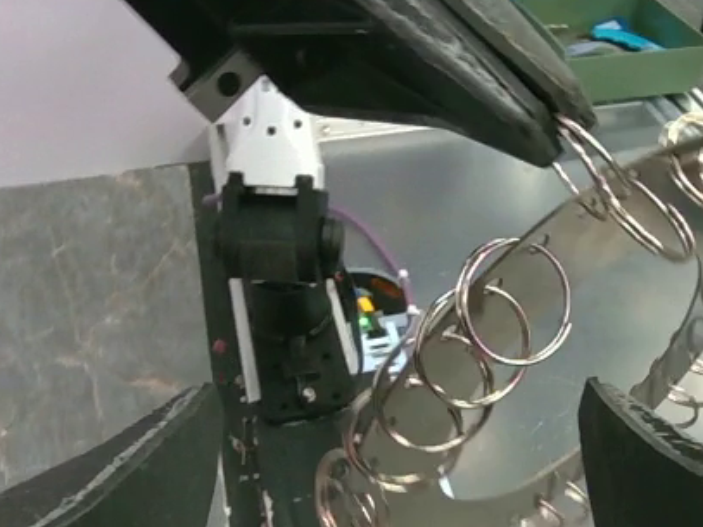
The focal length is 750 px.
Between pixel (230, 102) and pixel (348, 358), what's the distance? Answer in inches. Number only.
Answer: 16.8
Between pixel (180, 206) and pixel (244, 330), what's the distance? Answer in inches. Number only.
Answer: 7.2
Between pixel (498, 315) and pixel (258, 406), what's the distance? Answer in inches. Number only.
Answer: 17.6
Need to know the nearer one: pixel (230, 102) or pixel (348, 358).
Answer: pixel (230, 102)
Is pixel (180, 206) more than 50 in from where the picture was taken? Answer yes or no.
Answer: no
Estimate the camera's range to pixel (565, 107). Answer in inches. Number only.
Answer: 4.6
